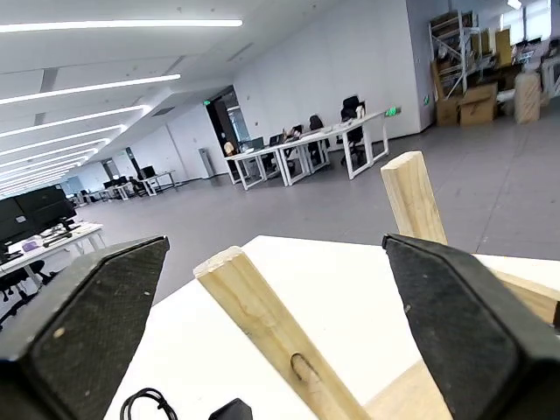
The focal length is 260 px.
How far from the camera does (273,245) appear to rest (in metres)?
0.735

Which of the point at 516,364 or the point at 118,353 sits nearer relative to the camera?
the point at 516,364

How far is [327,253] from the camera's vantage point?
59.9 centimetres

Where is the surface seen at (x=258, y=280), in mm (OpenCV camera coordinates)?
(-8, 21, 103)

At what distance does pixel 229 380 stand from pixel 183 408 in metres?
0.067

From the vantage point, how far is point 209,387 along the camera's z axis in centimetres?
37.5

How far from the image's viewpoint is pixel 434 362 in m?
0.071

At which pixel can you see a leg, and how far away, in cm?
(272,328), 10.7 cm

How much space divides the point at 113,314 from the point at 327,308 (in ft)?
1.346

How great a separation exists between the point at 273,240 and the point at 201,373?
0.417 m

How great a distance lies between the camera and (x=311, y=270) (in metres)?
0.561

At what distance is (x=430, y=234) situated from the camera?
164mm

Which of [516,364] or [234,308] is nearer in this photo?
[516,364]

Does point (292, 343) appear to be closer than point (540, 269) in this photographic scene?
Yes

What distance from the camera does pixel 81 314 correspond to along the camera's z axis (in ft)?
0.190

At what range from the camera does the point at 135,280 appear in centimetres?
7.9

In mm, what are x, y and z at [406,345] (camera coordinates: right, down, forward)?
(160, 149, 333)

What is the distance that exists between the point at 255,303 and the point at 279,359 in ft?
0.091
